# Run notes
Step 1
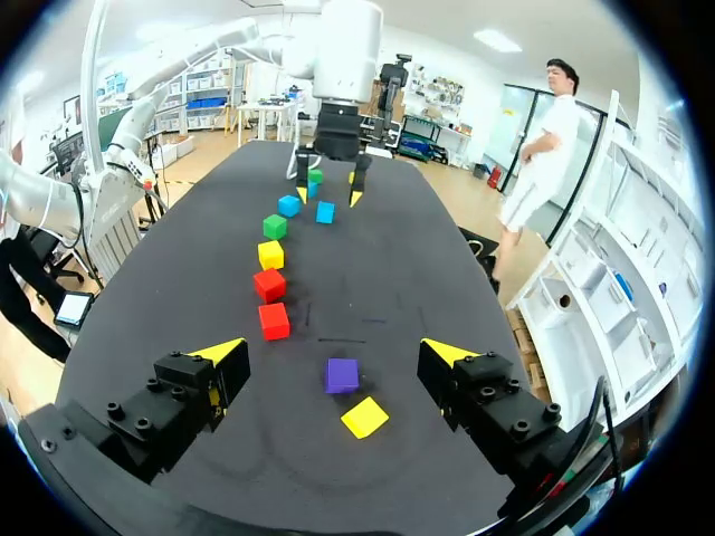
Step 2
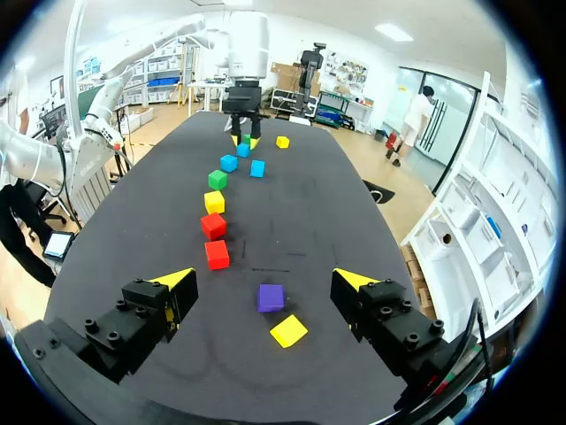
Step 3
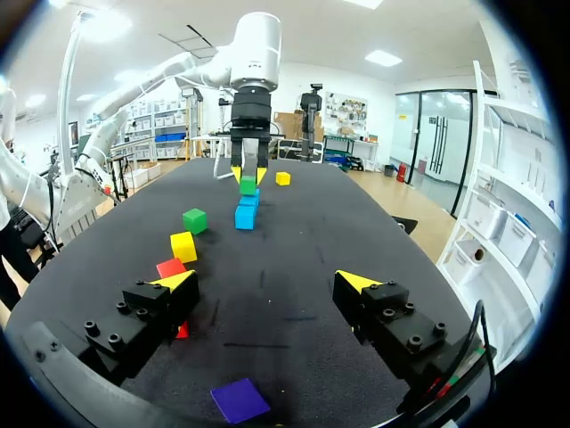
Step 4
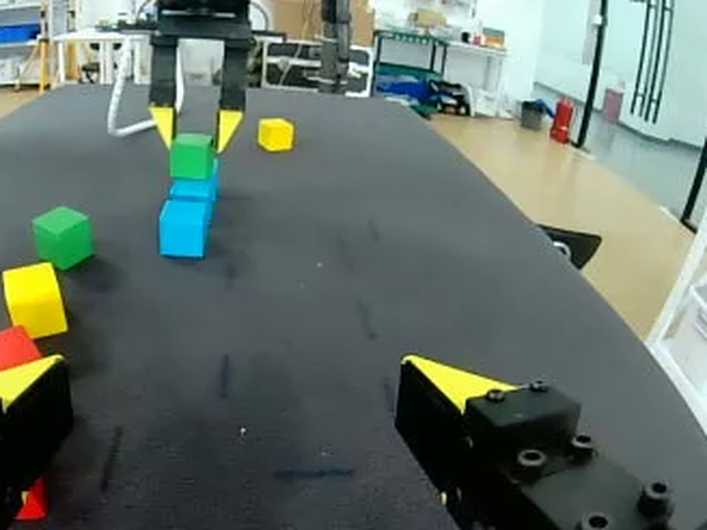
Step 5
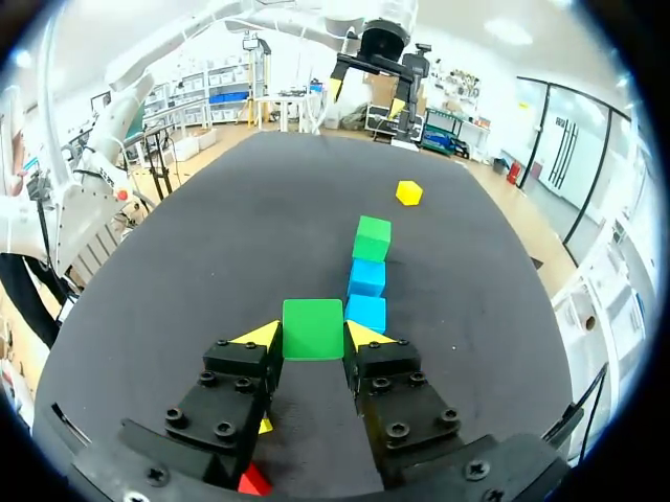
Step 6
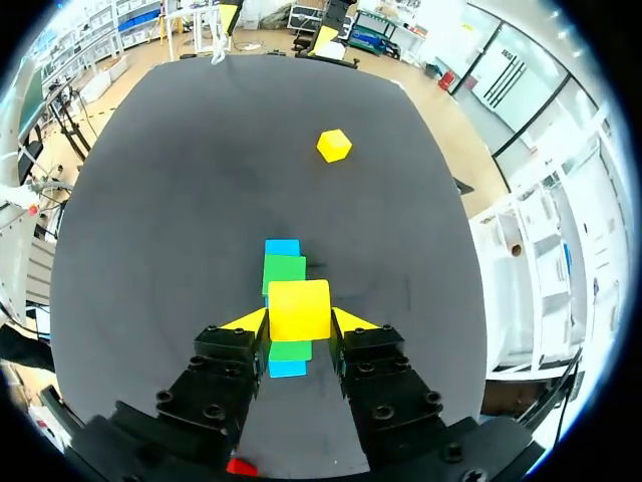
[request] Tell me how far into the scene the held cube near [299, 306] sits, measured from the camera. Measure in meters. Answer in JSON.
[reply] {"answer_m": 0.11}
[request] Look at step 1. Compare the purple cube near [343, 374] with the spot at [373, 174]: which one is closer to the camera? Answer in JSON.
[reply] {"answer": "purple cube near [343, 374]"}
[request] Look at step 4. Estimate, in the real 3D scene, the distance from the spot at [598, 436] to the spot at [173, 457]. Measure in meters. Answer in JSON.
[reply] {"answer_m": 0.22}
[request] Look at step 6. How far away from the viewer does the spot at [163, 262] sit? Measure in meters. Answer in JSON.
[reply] {"answer_m": 0.18}
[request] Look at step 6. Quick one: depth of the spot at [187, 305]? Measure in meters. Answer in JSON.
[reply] {"answer_m": 0.17}
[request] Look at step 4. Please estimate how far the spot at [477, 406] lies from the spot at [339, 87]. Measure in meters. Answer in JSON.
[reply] {"answer_m": 2.91}
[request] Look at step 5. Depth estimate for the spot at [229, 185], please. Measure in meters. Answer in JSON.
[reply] {"answer_m": 0.36}
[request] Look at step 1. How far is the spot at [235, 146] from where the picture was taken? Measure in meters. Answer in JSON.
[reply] {"answer_m": 3.06}
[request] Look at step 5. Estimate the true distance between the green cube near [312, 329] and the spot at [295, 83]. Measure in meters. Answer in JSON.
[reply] {"answer_m": 4.63}
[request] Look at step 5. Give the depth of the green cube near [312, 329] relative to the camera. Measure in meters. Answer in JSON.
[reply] {"answer_m": 0.10}
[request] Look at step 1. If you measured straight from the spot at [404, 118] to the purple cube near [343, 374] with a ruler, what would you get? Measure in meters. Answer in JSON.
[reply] {"answer_m": 4.49}
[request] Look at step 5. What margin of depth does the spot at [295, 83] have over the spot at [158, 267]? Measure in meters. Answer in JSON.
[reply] {"answer_m": 3.24}
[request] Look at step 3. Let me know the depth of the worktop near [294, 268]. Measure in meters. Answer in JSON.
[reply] {"answer_m": 0.24}
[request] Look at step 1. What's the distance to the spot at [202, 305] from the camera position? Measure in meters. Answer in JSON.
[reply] {"answer_m": 0.27}
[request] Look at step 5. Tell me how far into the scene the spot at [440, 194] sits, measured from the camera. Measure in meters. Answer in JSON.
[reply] {"answer_m": 0.39}
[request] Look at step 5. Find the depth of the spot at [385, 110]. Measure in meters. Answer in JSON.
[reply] {"answer_m": 3.06}
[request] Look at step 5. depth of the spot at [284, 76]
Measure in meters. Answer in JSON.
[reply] {"answer_m": 3.39}
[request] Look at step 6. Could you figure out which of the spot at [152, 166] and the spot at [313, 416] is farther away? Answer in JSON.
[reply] {"answer": "spot at [152, 166]"}
